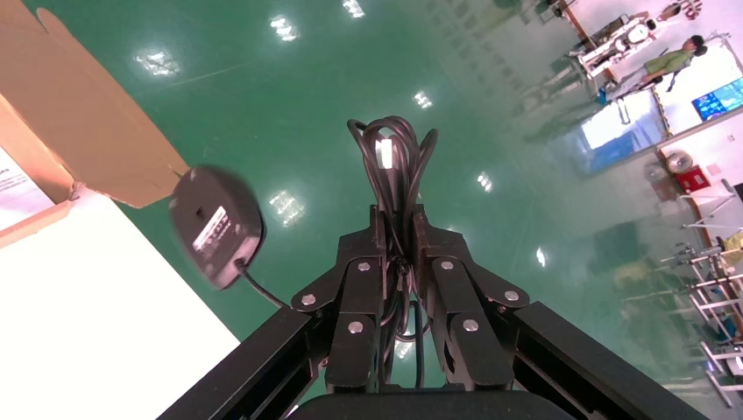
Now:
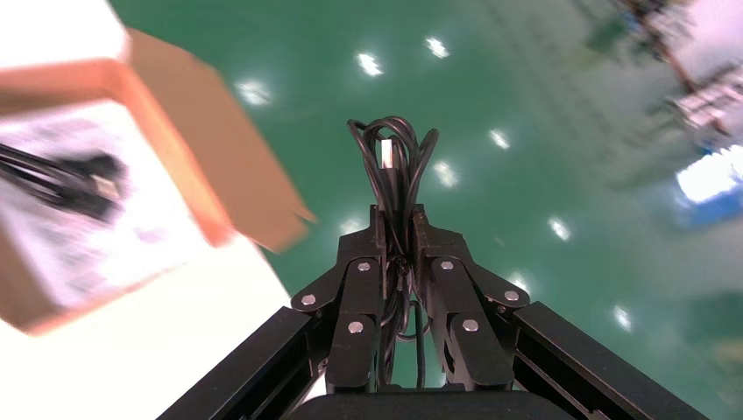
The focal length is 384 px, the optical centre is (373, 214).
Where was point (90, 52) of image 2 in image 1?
out of view
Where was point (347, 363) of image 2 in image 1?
on the gripper
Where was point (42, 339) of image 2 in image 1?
out of view
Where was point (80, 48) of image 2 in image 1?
out of view
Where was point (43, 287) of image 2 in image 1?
out of view
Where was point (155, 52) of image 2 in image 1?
out of view
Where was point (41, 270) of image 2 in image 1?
out of view
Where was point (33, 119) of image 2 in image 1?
out of view
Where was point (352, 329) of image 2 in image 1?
on the gripper
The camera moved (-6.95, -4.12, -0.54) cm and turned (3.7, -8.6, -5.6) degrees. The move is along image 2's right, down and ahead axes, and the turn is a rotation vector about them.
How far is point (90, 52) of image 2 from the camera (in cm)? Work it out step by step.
Same point in image 1: out of view, so can't triangulate
Depth by eye ≈ 45.7 cm
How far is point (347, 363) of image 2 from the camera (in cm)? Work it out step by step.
Same point in image 1: it moves with the camera, so can't triangulate
Depth by eye ≈ 8.1 cm
